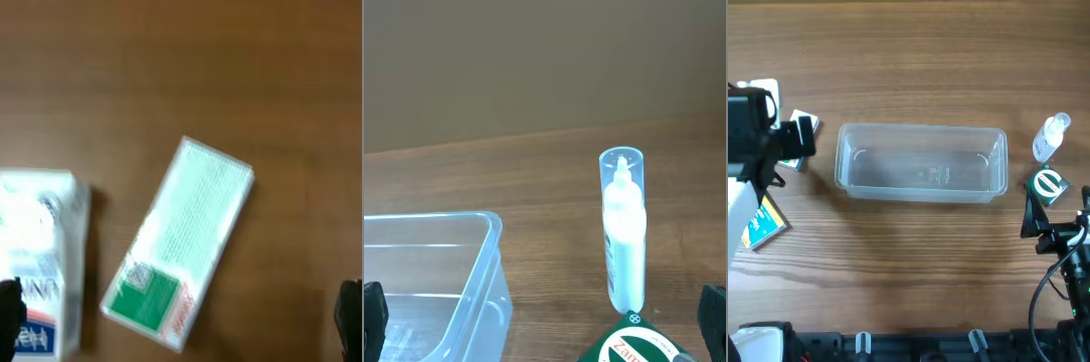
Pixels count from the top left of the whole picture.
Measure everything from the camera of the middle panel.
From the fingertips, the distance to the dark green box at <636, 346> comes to 15.9 centimetres.
